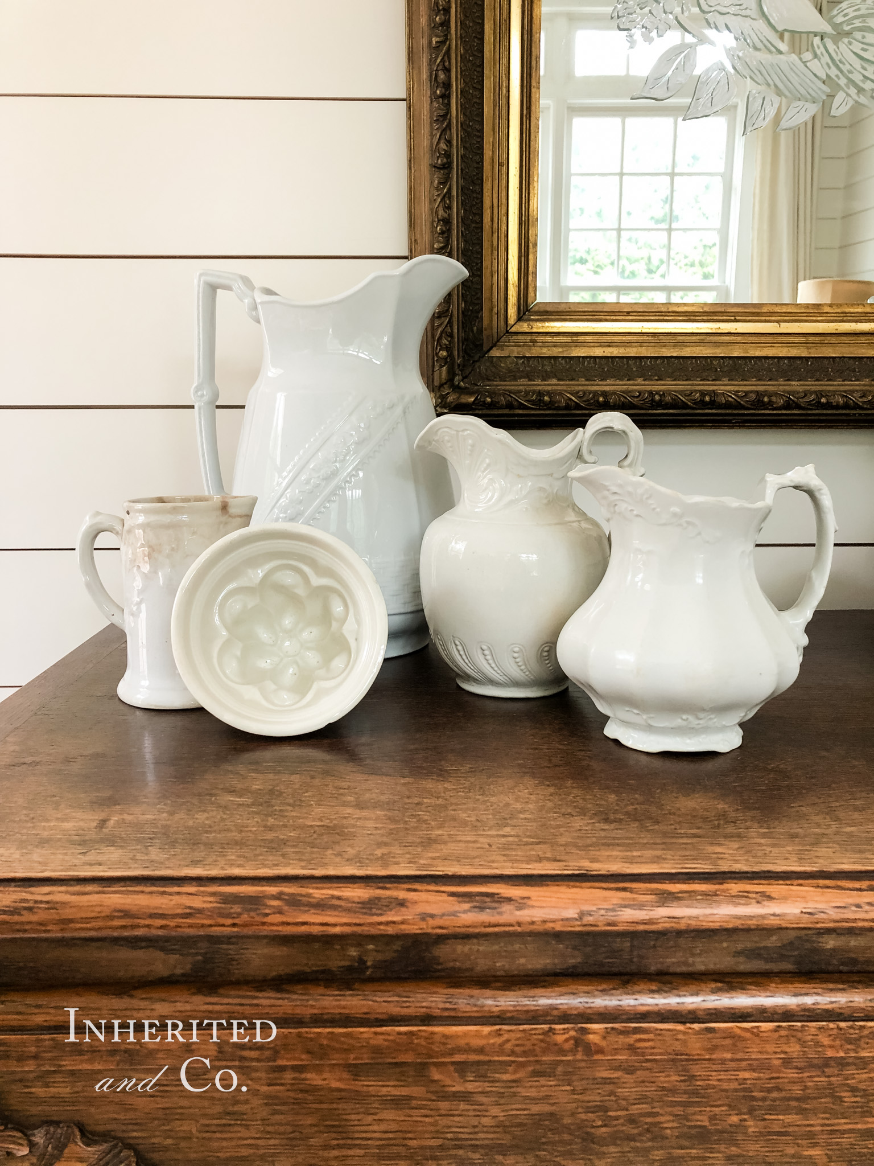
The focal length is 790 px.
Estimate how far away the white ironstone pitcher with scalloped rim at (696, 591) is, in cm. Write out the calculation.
Opposite edges: (651, 481), (651, 752)
Actual size ≈ 18.1 cm
Size in the image = 752 - 481 = 271 px
Depth = focal length × actual size / size in the image = 790 × 18.1 / 271 = 52.8 cm
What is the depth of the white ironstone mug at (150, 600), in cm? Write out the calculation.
Opposite edges: (166, 496), (167, 709)
Actual size ≈ 16.8 cm
Size in the image = √((167 - 166)² + (709 - 496)²) = 213 px
Depth = focal length × actual size / size in the image = 790 × 16.8 / 213 = 62.3 cm
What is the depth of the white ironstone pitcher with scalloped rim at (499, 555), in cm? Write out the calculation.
Opposite edges: (478, 418), (485, 695)
Actual size ≈ 22.3 cm
Size in the image = √((485 - 478)² + (695 - 418)²) = 277 px
Depth = focal length × actual size / size in the image = 790 × 22.3 / 277 = 63.6 cm
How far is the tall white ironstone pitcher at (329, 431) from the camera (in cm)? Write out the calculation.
Opposite edges: (411, 260), (393, 657)
Actual size ≈ 36.1 cm
Size in the image = √((411 - 393)² + (657 - 260)²) = 397 px
Depth = focal length × actual size / size in the image = 790 × 36.1 / 397 = 71.8 cm
